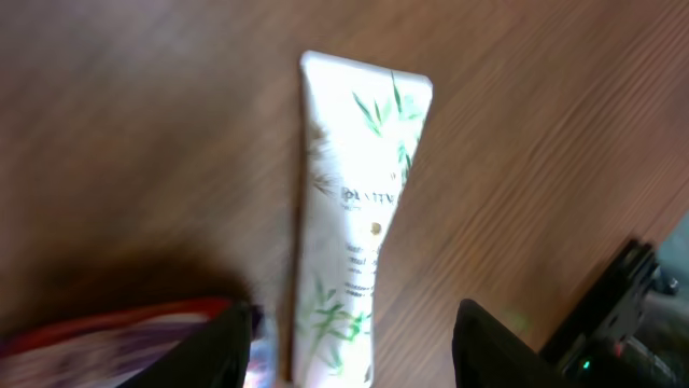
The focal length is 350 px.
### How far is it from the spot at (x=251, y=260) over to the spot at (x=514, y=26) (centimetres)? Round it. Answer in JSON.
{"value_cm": 23}

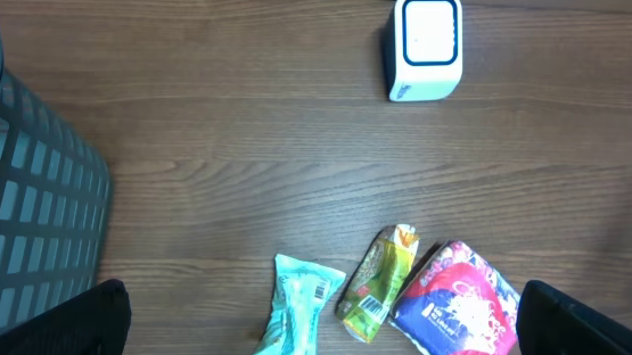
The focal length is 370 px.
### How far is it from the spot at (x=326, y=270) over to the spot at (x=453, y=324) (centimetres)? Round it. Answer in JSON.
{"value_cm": 15}

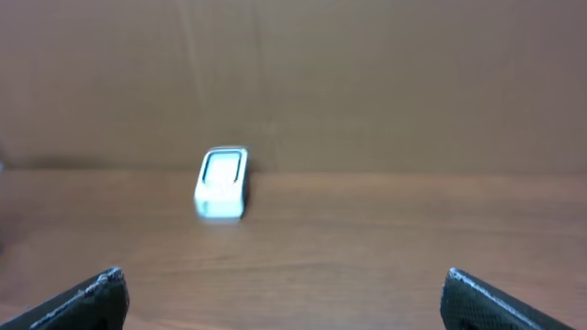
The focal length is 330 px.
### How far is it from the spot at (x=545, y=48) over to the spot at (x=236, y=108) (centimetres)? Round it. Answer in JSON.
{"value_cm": 55}

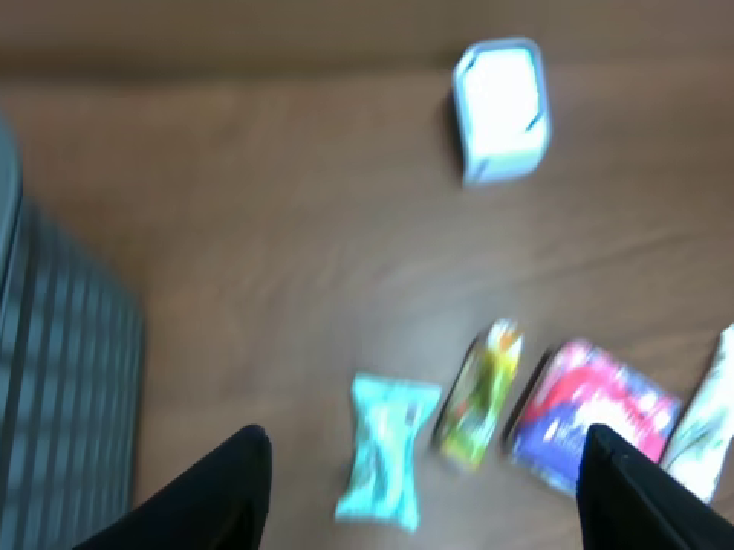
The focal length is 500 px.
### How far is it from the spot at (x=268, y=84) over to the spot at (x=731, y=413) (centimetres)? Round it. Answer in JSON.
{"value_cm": 63}

